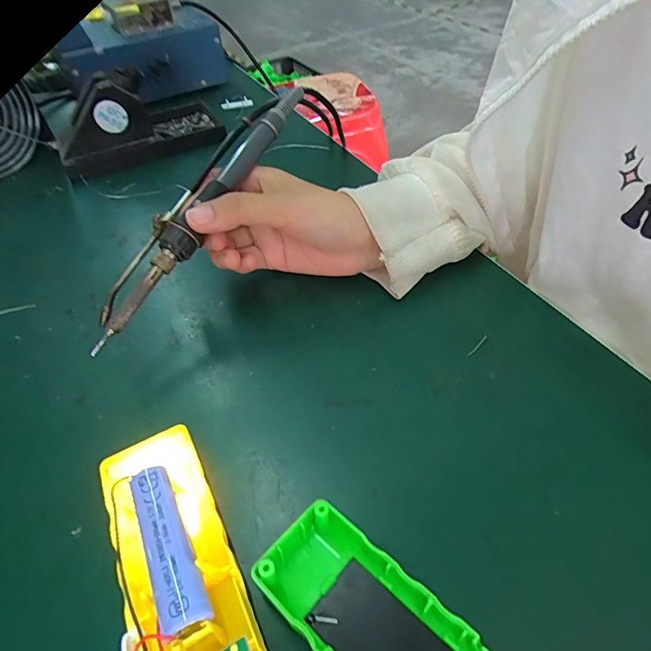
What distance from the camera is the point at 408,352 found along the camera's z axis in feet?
0.833

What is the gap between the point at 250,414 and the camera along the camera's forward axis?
0.232 metres

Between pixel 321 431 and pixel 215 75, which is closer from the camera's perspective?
pixel 321 431

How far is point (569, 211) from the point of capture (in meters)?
0.234

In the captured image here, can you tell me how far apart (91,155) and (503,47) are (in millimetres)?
362

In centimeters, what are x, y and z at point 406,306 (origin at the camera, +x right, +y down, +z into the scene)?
(5.4, -1.2, 27.9)

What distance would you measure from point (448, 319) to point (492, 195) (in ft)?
0.315

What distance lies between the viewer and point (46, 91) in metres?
0.488

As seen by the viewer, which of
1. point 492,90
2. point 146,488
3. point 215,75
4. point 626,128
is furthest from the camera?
point 215,75

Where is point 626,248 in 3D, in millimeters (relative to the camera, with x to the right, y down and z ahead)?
(156, -40, 218)

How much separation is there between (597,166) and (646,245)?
0.152 ft

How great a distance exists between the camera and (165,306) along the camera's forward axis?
28.7cm

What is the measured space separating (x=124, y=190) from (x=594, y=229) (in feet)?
1.228

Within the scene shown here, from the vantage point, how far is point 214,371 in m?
0.252

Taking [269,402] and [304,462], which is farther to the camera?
[269,402]

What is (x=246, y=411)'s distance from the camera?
0.234 meters

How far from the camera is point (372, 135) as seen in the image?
3.516 feet

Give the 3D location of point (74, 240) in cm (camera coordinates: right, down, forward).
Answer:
(-20.3, -6.9, 33.9)

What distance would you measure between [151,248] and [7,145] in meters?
0.276

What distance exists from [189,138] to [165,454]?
0.341 metres

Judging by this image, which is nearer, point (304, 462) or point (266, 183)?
point (304, 462)

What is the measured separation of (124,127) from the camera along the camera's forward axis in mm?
406

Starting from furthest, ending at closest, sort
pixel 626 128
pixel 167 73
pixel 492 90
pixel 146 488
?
pixel 167 73 > pixel 492 90 > pixel 626 128 > pixel 146 488
